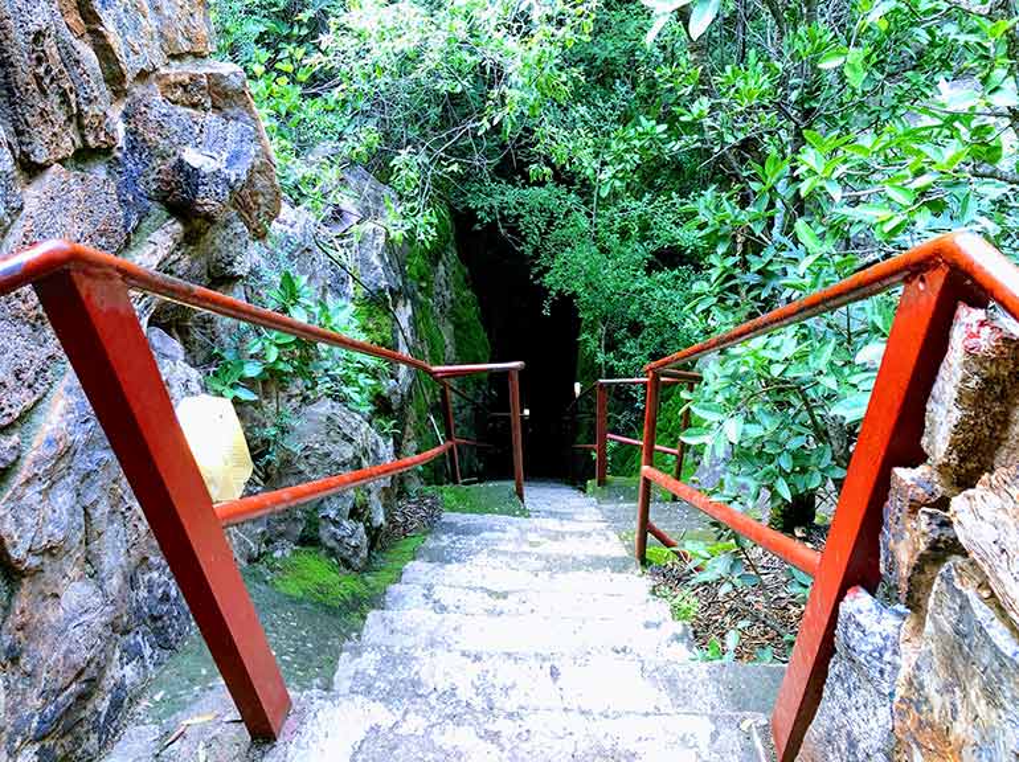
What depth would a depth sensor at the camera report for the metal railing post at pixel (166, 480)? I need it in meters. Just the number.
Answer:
1.14
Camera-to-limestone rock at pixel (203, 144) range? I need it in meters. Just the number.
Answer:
2.04
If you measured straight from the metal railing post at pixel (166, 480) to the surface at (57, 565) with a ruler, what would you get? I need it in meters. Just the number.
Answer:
0.42
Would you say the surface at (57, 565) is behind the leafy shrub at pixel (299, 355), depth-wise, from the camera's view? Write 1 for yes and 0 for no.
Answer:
0
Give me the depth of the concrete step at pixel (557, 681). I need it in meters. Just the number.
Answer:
1.68
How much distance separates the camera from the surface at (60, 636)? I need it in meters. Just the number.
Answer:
1.33
